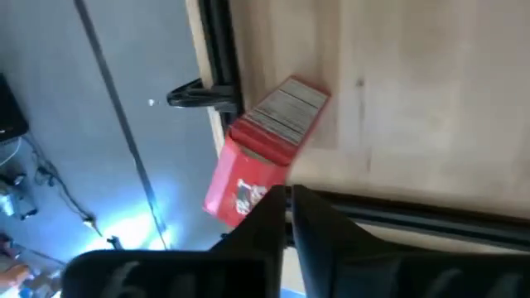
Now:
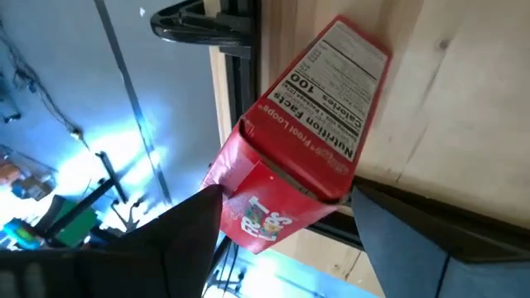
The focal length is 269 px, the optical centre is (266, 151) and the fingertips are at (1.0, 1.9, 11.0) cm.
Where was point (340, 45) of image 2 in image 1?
[292, 91]
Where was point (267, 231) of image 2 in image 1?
[253, 205]
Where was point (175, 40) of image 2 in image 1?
[184, 107]
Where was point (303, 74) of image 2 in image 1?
[266, 107]
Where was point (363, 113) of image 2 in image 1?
[306, 124]
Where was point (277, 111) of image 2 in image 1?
[250, 123]
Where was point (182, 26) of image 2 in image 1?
[189, 97]
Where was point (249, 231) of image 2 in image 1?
[243, 211]
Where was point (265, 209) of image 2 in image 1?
[248, 186]
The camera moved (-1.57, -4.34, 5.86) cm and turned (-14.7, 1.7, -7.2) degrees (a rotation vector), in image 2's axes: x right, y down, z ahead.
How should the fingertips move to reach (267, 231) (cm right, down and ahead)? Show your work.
Match in image 1: (253, 205)
Lens distortion: small
With the camera's turn undone = (253, 205) rotated by (14.7, -1.7, 7.2) degrees = (243, 133)
Shift in y = 133 - 231 = -98 px
Pixels from centre = 133 - 151 = -18 px
Depth = (focal length · move down - pixels from centre · move ahead) / shift = (269 · (-4.34) - (-18) · 5.86) / (-98) = (-1167.46 - (-105.48)) / (-98) = -1061.98 / (-98) = 10.8 cm
Right of the camera = (x - centre x) · depth / focal length = (267 - 266) · 10.8 / 269 = 0.0 cm
Down from the camera = (y - centre y) · depth / focal length = (231 - 151) · 10.8 / 269 = 3.2 cm
From the fingertips = (right, down, depth) - fingertips = (0.0, 3.2, 10.8) - (1.0, 1.9, 11.0) = (-1.0, 1.3, -0.2) cm
Would the fingertips close on that exact spot? maybe
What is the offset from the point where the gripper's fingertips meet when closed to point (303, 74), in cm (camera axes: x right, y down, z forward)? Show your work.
Match in image 1: (266, 107)
Lens distortion: small
With the camera's turn undone = (266, 107) rotated by (14.7, -1.7, 7.2) degrees = (268, 31)
Shift in y = 31 - 74 = -43 px
Pixels from centre = 31 - 151 = -120 px
Depth = (focal length · move down - pixels from centre · move ahead) / shift = (269 · (-4.34) - (-120) · 5.86) / (-43) = (-1167.46 - (-703.2)) / (-43) = -464.26 / (-43) = 10.8 cm
Right of the camera = (x - centre x) · depth / focal length = (303 - 266) · 10.8 / 269 = 1.5 cm
Down from the camera = (y - centre y) · depth / focal length = (74 - 151) · 10.8 / 269 = -3.1 cm
From the fingertips = (right, down, depth) - fingertips = (1.5, -3.1, 10.8) - (1.0, 1.9, 11.0) = (0.5, -5.0, -0.2) cm
Would the fingertips close on that exact spot? no
